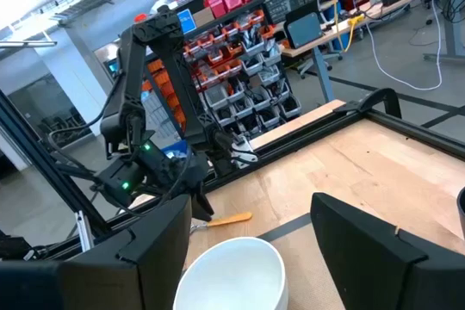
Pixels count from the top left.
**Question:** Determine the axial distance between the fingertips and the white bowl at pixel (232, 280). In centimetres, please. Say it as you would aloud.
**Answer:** Twenty-two centimetres

